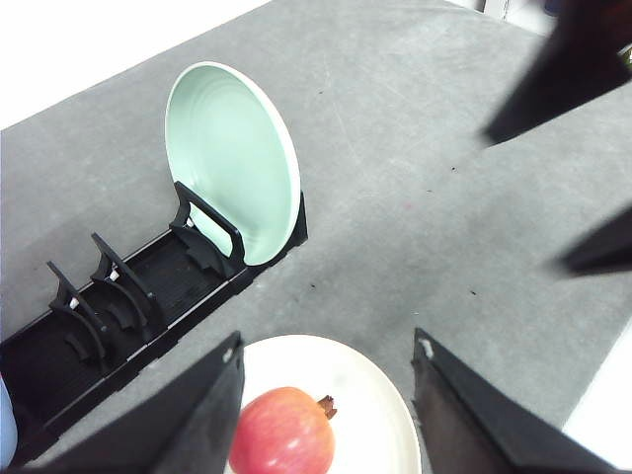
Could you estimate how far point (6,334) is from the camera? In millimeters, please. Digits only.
457
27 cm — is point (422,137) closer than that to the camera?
no
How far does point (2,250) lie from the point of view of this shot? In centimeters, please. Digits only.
52.4
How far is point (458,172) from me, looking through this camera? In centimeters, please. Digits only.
58.2
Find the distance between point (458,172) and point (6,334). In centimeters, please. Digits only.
54.4
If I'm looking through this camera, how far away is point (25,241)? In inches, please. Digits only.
20.9
